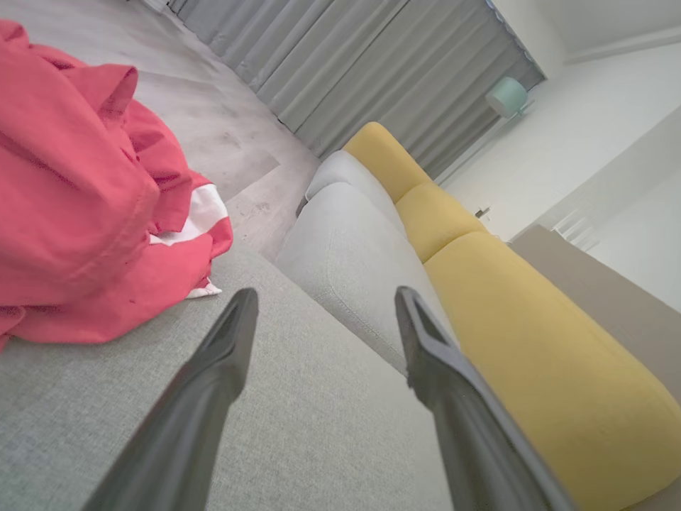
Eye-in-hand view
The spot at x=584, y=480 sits 716 mm from the camera.
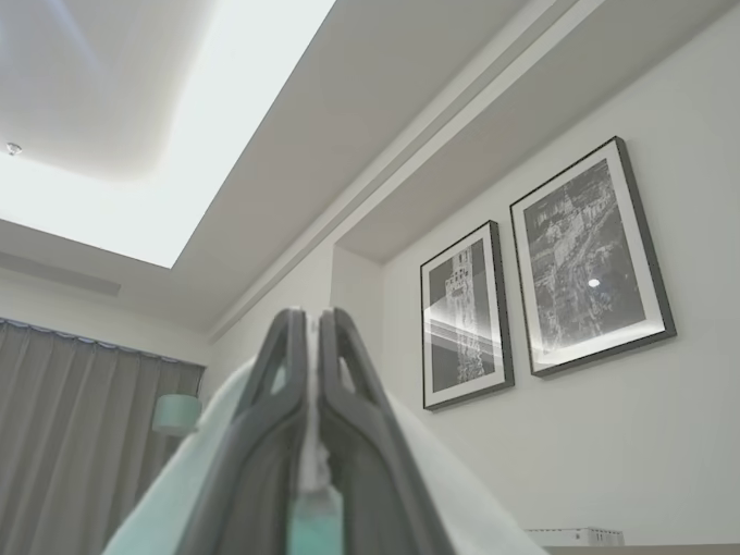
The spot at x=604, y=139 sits 1692 mm from the camera.
